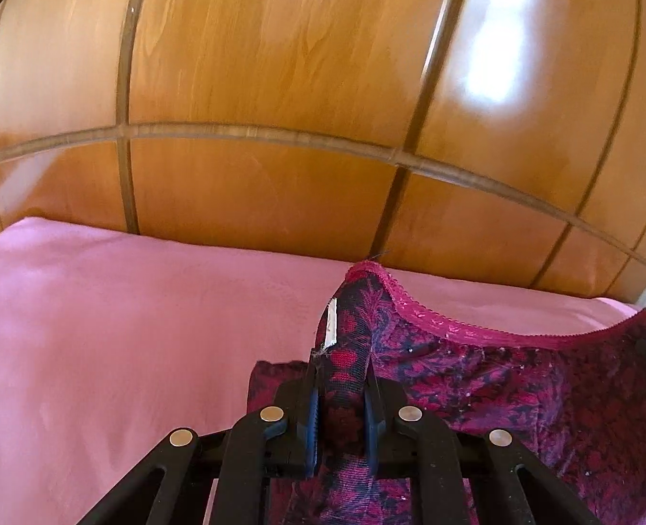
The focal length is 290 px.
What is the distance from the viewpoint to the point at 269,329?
0.297 meters

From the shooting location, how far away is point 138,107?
0.279 meters

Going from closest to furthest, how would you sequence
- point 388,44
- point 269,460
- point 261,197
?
1. point 269,460
2. point 388,44
3. point 261,197

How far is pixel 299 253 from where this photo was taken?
16.27 inches

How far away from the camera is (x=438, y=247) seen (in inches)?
16.42

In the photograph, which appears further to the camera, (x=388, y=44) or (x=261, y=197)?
(x=261, y=197)

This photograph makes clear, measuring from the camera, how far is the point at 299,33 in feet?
0.828

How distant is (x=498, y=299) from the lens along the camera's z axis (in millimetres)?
435

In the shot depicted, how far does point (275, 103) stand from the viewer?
298 millimetres

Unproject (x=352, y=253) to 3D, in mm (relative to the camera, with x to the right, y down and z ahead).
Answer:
(42, -13, 420)

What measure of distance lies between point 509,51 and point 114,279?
57.4 cm

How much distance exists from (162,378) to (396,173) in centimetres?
34.4

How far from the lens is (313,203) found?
1.219ft

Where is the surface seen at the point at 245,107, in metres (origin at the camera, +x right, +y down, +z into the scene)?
(-0.091, -0.177, 0.298)

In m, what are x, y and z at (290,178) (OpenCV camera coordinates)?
(-0.041, -0.102, 0.350)

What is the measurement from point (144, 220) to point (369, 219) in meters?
0.322

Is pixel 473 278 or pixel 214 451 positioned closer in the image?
pixel 214 451

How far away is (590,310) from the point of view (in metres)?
0.493

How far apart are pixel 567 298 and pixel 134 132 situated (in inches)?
34.20

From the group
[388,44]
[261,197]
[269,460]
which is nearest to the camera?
[269,460]

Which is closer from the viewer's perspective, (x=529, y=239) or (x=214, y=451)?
(x=214, y=451)

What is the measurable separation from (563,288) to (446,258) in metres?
0.346

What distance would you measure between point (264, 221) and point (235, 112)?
14.6 cm
